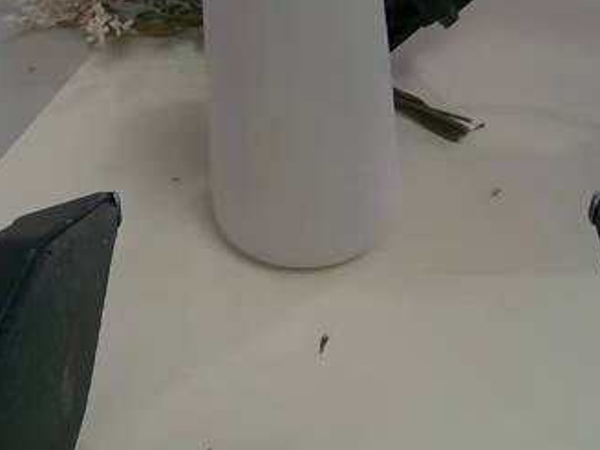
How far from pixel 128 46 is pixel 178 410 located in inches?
9.87

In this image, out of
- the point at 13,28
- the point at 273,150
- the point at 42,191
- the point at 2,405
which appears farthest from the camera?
the point at 13,28

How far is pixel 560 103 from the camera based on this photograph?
0.37m

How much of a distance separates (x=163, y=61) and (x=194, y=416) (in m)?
0.23

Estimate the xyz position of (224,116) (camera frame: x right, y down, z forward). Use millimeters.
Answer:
(-28, -41, 267)

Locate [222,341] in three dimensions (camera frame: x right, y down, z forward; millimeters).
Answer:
(-30, 45, 283)

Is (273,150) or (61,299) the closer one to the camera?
(61,299)

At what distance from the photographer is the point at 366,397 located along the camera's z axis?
0.26m

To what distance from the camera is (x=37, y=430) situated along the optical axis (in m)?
0.07

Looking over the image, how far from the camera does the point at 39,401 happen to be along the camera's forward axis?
7.3 centimetres

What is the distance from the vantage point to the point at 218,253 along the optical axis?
312 millimetres

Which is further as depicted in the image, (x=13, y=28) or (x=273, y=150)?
(x=13, y=28)

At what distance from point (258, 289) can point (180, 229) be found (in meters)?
0.05

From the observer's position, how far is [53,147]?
0.37m

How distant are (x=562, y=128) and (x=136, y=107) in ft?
0.73

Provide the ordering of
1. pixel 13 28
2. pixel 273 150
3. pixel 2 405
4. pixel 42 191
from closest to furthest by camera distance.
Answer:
pixel 2 405 → pixel 273 150 → pixel 42 191 → pixel 13 28

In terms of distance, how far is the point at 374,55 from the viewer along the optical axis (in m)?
0.26

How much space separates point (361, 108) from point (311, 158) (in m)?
0.03

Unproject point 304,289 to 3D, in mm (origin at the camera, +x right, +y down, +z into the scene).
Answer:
(2, 26, 296)

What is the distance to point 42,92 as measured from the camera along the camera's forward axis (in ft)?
1.33

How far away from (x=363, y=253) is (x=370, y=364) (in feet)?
0.17

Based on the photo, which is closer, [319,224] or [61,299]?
[61,299]

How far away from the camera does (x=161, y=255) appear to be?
0.32m
